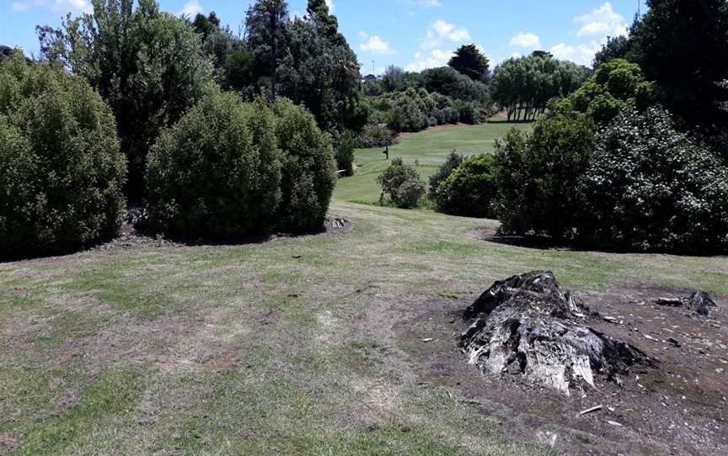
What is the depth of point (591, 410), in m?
4.80
